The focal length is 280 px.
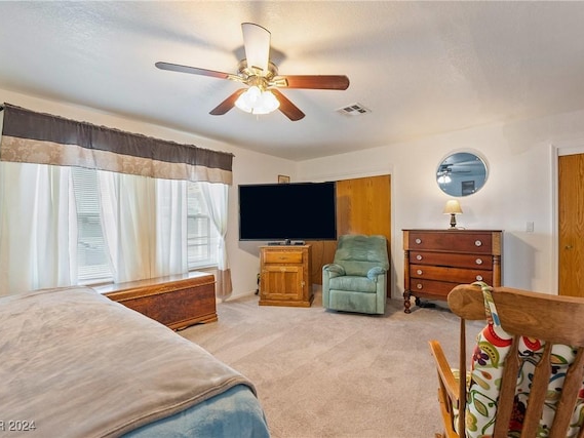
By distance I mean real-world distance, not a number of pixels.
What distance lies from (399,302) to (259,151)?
10.3 feet

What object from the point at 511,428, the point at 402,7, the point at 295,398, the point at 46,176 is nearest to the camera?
the point at 511,428

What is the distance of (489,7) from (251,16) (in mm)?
1294

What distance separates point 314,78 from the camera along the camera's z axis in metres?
1.78

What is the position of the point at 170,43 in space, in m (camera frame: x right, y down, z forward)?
(-0.78, -1.13, 1.87)

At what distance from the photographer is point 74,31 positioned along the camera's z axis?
5.82 ft

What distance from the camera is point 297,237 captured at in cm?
407

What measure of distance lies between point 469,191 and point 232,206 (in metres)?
3.24

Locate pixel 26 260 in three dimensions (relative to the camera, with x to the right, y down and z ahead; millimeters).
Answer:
(-2288, 356, 2563)

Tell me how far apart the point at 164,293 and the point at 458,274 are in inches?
125

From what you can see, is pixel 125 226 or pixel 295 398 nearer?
pixel 295 398

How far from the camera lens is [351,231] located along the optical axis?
185 inches

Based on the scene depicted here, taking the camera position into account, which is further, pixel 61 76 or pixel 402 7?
pixel 61 76

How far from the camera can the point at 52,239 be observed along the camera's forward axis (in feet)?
8.80

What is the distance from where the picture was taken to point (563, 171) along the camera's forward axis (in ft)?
9.52

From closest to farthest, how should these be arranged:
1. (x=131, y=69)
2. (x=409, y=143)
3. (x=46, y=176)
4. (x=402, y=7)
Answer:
1. (x=402, y=7)
2. (x=131, y=69)
3. (x=46, y=176)
4. (x=409, y=143)

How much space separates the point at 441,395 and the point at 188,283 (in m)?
2.61

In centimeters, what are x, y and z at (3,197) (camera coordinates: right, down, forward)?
(-239, -18, 248)

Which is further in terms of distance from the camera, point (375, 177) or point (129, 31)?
point (375, 177)

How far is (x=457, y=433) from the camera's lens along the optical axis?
1.01 metres

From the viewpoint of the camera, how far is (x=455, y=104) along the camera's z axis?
8.83 ft

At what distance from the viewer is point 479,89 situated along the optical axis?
2387mm

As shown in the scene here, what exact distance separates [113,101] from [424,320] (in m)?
3.93
